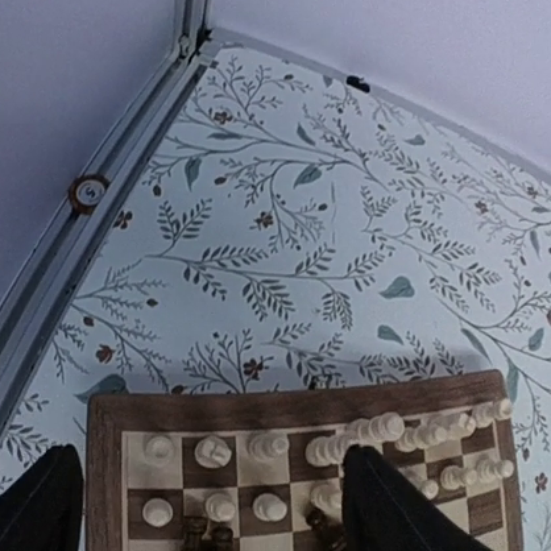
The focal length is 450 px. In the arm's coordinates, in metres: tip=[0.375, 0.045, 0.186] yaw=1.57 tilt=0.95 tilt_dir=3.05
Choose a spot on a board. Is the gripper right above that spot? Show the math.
Board: at (123, 480)
Spot straight below the gripper: (179, 468)
Offset right in the picture ≈ -0.031 m
Offset up in the picture ≈ -0.008 m
Picture right, in the arm's axes = (cos(yaw), sin(yaw)) = (cos(1.57), sin(1.57)) = (0.001, 1.000)
Picture up, in the arm's axes = (-sin(yaw), cos(yaw)) = (-1.000, 0.001)
Move = offset right * picture right + offset up * picture up = -0.031 * (0.001, 1.000) + (-0.008) * (-1.000, 0.001) = (0.008, -0.031) m
Goal = tip + move = (0.375, 0.045) + (0.008, -0.031) = (0.383, 0.014) m
Distance to move = sqrt(0.008^2 + (-0.031)^2) = 0.032 m
Lined up (within 0.02 m)? 0.032 >= 0.02, so no
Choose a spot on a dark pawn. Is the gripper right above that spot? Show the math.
Dark pawn: at (222, 535)
Spot straight below the gripper: (179, 468)
Offset right in the picture ≈ 0.023 m
Offset up in the picture ≈ -0.038 m
Picture right, in the arm's axes = (cos(yaw), sin(yaw)) = (cos(1.57), sin(1.57)) = (0.001, 1.000)
Picture up, in the arm's axes = (-sin(yaw), cos(yaw)) = (-1.000, 0.001)
Move = offset right * picture right + offset up * picture up = 0.023 * (0.001, 1.000) + (-0.038) * (-1.000, 0.001) = (0.038, 0.023) m
Goal = tip + move = (0.375, 0.045) + (0.038, 0.023) = (0.413, 0.068) m
Distance to move = sqrt(0.038^2 + 0.023^2) = 0.044 m
Lined up (within 0.02 m)? 0.044 >= 0.02, so no
